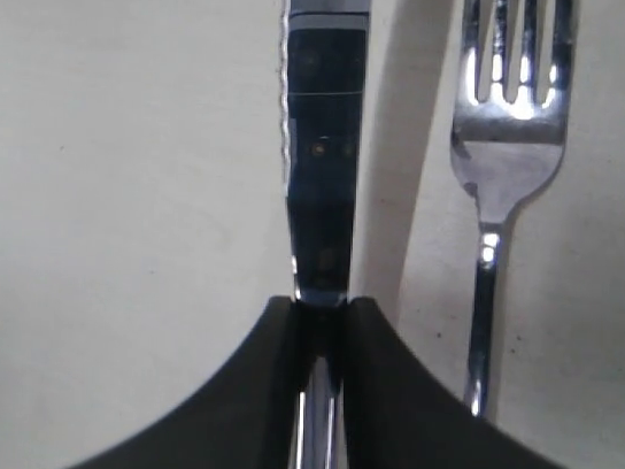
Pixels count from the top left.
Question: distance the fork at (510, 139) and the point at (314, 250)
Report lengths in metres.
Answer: Around 0.059 m.

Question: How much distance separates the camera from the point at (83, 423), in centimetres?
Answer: Looks like 19.3 cm.

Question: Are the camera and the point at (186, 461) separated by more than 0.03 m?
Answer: yes

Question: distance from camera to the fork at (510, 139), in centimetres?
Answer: That's 13.5 cm.

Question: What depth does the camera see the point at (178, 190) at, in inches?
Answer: Looks like 6.9 in.

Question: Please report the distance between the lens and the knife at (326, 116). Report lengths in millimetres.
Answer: Maybe 102 mm.

